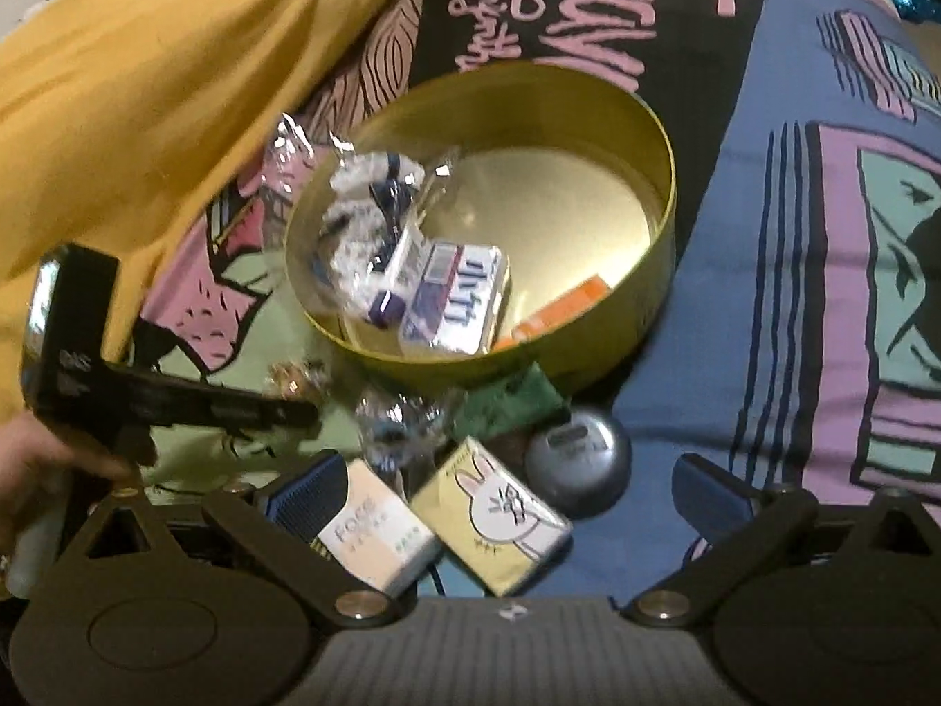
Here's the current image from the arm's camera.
**Question:** When a scanner sweeps this picture from top to bottom, does it reach the yellow bunny pack near (500, 518) earlier than the green packet near (510, 400)?
**Answer:** no

**Question:** If this photo were turned upside down, which would then appear higher in it: the yellow bunny pack near (500, 518) or the green packet near (510, 400)?
**Answer:** the yellow bunny pack

